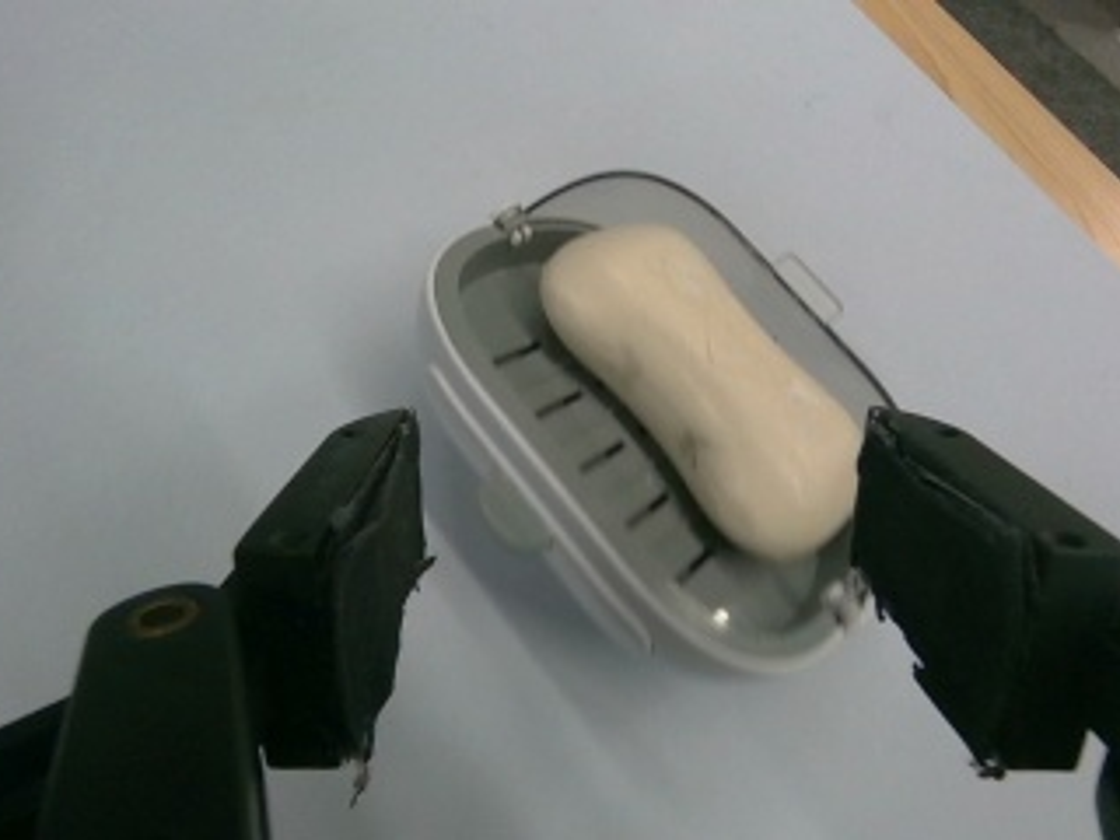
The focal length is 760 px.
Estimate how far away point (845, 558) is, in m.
0.176
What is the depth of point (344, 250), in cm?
23.6
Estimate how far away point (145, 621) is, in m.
0.065
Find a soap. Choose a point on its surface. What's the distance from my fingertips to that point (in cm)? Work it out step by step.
Where the fingertips would meet: pixel (636, 463), depth ≈ 11.2 cm
Soap: pixel (754, 432), depth ≈ 17.1 cm
Ahead = object depth - fingertip depth = 17.1 - 11.2 = 5.9 cm
Right of the fingertips ≈ 3.1 cm
Down from the fingertips ≈ -0.4 cm
Straight-line distance = √(ahead² + right² + down²) = √(5.9² + 3.1² + (-0.4)²) = 6.7 cm
